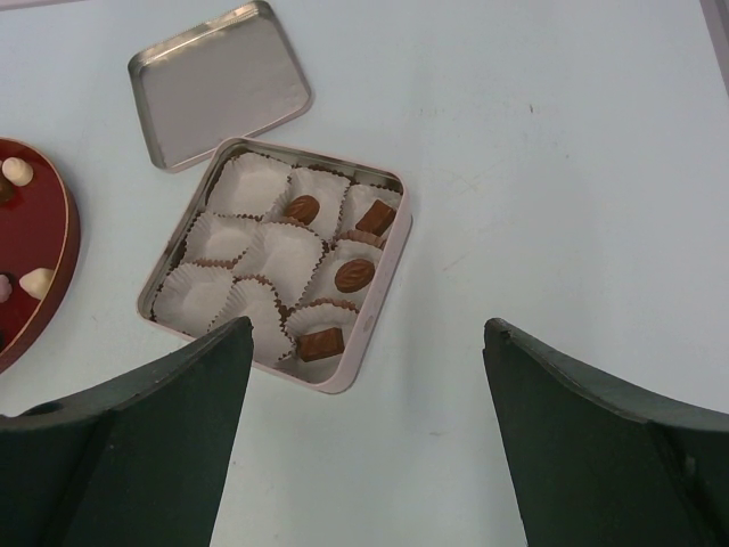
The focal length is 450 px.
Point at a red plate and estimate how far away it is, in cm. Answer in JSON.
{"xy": [39, 221], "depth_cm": 47.0}
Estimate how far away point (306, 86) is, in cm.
47.3
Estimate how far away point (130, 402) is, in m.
0.079
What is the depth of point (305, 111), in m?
0.465
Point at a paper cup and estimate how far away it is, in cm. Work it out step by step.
Pixel: (194, 293)
Endpoints: (178, 330), (204, 266)
Size in the image = sqrt((204 - 178)**2 + (330 - 266)**2) = 69 px
Real size ~ 6.0 cm
Distance = focal length * real size / size in the image = 450 * 6.0 / 69 = 39.1 cm
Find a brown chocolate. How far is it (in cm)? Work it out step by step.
Pixel: (378, 219)
Endpoints: (367, 231), (387, 206)
Size in the image = sqrt((387 - 367)**2 + (231 - 206)**2) = 32 px
Real size ~ 2.8 cm
Distance = focal length * real size / size in the image = 450 * 2.8 / 32 = 39.4 cm
